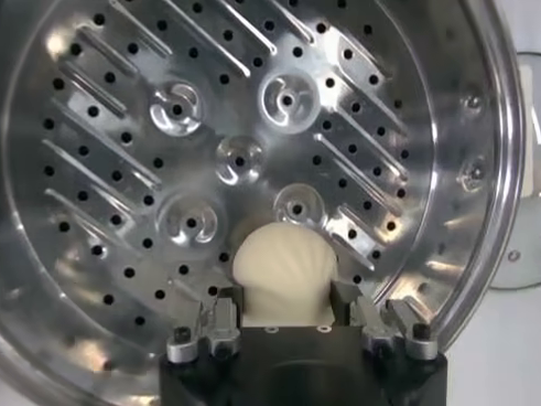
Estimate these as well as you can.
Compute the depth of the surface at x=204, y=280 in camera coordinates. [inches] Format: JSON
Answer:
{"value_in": 9.7}
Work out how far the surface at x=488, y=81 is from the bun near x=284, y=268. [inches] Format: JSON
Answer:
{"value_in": 6.2}
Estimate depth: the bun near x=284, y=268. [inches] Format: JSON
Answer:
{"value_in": 8.9}
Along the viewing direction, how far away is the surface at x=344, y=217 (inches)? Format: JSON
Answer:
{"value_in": 9.9}
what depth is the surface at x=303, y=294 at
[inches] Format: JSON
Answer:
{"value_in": 8.8}
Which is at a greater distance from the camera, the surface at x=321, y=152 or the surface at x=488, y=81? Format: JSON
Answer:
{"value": "surface at x=321, y=152"}
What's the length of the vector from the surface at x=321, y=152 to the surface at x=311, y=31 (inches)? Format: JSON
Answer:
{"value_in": 3.2}
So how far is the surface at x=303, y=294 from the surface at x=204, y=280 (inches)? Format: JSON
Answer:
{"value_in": 2.7}
